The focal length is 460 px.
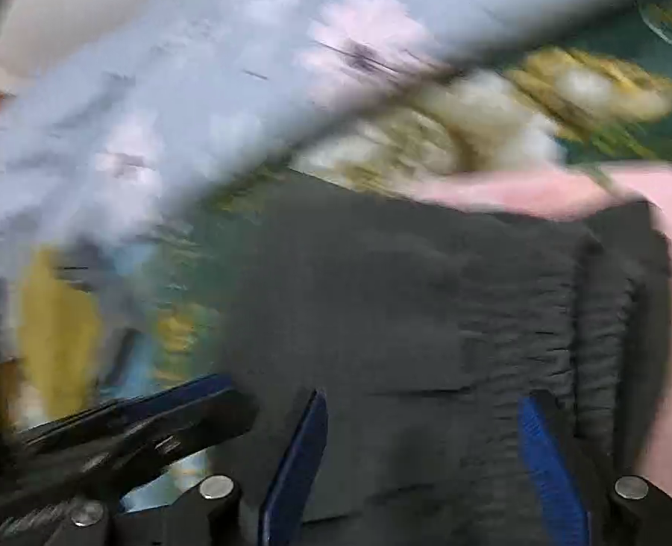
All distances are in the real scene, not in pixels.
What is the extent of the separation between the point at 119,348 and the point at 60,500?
0.58 meters

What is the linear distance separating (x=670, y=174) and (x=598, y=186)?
0.05 m

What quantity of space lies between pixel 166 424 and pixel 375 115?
35.9 cm

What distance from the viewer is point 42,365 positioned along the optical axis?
717 mm

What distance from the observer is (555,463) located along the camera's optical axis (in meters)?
0.08

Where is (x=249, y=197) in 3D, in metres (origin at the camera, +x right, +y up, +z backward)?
(-0.108, 0.091, -0.550)

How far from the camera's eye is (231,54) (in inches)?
23.12

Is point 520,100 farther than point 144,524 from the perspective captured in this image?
Yes

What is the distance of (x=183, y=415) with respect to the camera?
16.9cm

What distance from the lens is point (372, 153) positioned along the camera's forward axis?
17.13 inches

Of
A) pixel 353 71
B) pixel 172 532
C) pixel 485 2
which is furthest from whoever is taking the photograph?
pixel 353 71

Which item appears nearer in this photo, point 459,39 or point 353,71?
point 459,39

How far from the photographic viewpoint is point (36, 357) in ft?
2.43

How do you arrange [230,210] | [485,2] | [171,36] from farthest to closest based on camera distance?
1. [171,36]
2. [230,210]
3. [485,2]

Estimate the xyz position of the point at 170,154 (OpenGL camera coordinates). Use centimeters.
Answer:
(-24.3, 16.7, -61.4)

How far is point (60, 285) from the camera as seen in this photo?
30.34 inches

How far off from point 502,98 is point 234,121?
30.9 cm

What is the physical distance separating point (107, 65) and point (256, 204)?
90.7 centimetres

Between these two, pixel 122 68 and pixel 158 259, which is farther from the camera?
pixel 122 68

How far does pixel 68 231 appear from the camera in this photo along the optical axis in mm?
859

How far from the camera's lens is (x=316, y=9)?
0.48m

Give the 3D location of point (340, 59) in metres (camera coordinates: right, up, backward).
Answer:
(-0.002, 0.210, -0.419)

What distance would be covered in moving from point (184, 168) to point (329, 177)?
0.23 m
